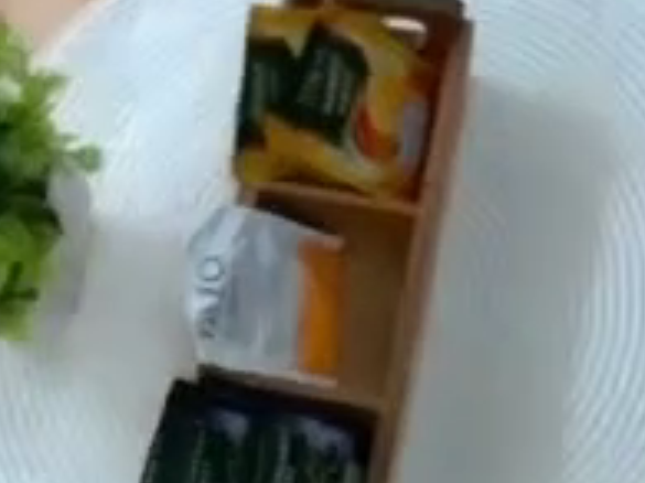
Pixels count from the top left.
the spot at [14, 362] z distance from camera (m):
0.464
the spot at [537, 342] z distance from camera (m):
0.448
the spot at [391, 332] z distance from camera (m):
0.435
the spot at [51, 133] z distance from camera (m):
0.353
